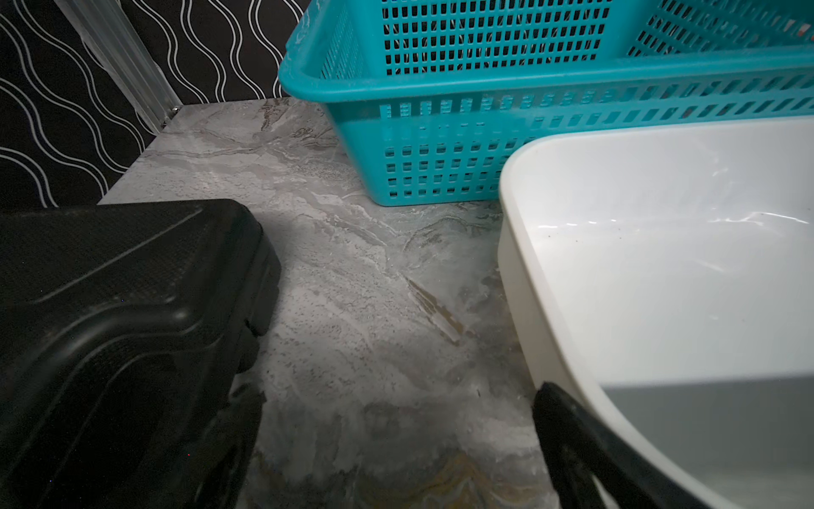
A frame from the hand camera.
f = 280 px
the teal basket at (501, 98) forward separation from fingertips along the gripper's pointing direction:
9.8 cm.
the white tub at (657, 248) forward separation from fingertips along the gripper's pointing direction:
10.2 cm.
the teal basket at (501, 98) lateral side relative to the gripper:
Right.
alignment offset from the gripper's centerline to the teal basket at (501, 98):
Right: 5.1 cm, then up: 8.3 cm.
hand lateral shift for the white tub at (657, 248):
Right: 16.9 cm.
